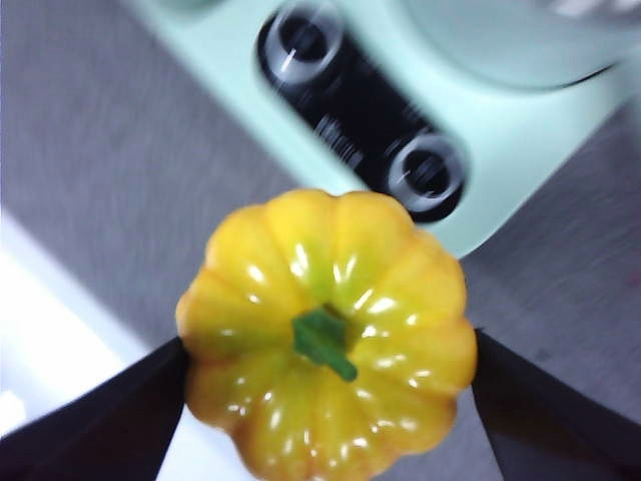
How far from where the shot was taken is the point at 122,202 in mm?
291

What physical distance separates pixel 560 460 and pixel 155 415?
0.266ft

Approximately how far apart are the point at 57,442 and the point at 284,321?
0.159ft

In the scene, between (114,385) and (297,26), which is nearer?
(114,385)

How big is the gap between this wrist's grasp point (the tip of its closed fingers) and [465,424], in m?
0.215

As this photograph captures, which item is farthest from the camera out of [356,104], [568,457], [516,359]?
[356,104]

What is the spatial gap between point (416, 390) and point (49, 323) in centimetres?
27.7

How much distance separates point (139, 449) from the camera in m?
0.094

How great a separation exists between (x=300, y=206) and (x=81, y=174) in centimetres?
23.5

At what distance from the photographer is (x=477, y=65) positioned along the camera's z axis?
0.220 metres

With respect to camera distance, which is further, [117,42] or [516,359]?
[117,42]

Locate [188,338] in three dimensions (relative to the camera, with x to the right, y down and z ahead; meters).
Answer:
(-0.033, 0.024, 0.108)

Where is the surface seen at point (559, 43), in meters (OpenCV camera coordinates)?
(0.088, -0.075, 0.174)

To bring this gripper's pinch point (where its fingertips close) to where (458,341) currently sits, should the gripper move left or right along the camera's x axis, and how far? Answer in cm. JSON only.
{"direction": "right", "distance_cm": 2.9}

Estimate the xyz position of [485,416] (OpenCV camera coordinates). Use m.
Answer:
(0.037, 0.042, 0.107)

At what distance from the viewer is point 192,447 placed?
29.0 centimetres

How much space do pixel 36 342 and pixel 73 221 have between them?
81 millimetres

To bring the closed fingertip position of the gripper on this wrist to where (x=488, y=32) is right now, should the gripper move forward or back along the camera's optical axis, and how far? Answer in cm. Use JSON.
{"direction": "forward", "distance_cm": 6.2}

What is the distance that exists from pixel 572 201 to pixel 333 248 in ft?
0.812

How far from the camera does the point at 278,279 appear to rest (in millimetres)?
106

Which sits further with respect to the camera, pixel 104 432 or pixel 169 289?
pixel 169 289

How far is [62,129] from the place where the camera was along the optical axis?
0.288 metres

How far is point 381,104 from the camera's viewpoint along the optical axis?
23.5 cm

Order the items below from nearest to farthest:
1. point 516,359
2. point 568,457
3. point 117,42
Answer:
point 568,457, point 516,359, point 117,42

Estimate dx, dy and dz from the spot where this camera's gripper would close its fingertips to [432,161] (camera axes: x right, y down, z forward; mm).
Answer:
(49, -67, 95)

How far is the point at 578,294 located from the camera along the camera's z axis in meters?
0.298

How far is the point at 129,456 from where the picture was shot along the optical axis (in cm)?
9.0
